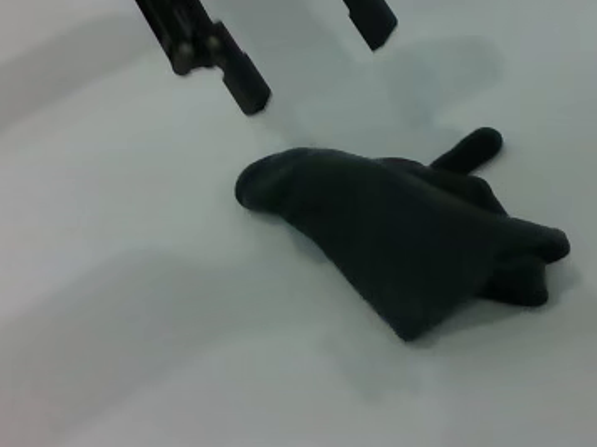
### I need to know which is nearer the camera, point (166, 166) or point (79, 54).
point (166, 166)

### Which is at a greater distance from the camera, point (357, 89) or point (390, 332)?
point (357, 89)

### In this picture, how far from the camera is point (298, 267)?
~42.4 cm

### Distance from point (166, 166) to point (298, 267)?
~10.0 cm

